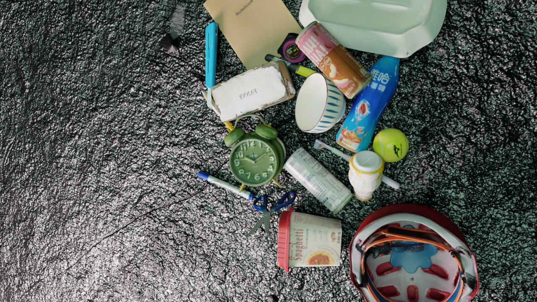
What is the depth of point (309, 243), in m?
0.729
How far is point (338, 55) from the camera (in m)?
0.664
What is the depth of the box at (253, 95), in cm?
81.1
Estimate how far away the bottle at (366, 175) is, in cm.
73.5
